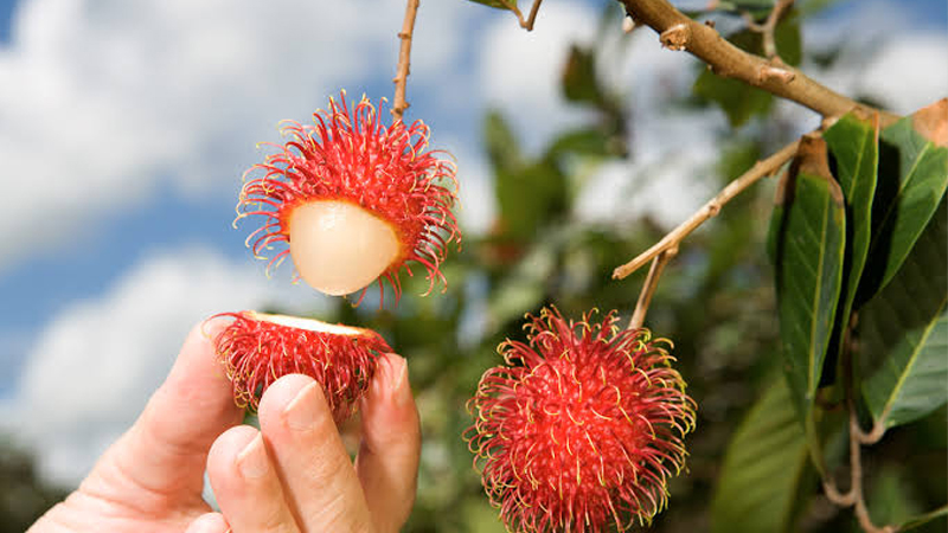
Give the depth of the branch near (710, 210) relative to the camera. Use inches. The depth is 11.8in.
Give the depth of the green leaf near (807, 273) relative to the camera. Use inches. The depth is 12.9in.
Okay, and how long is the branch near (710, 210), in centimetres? That's around 6.3cm.
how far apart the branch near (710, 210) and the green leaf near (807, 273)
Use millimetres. Somewhere around 49mm.
